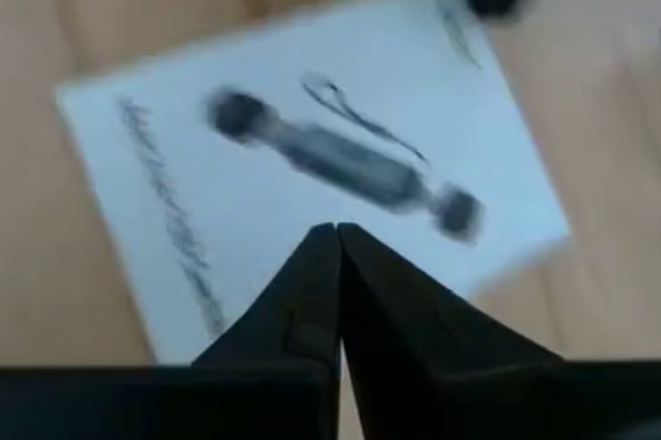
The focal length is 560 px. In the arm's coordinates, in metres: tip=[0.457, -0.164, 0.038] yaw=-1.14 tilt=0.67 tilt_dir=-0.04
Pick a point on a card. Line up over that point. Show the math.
Card: at (310, 175)
Where the gripper would land: (276, 249)
Error right in the image ≈ 0.009 m
Error up in the image ≈ 0.020 m
Image right, in the arm's axes = (cos(yaw), sin(yaw)) = (cos(-1.14), sin(-1.14)) = (0.418, -0.909)
Image up, in the arm's axes = (-sin(yaw), cos(yaw)) = (0.909, 0.418)
Move = error right * image right + error up * image up = 0.009 * (0.418, -0.909) + 0.020 * (0.909, 0.418) = (0.022, 0.000) m
New position = tip + move = (0.457, -0.164) + (0.022, 0.000) = (0.479, -0.164) m
Length of the move = sqrt(0.022^2 + 0.000^2) = 0.022 m
Already lined up (within 0.02 m)? 0.022 >= 0.02, so no
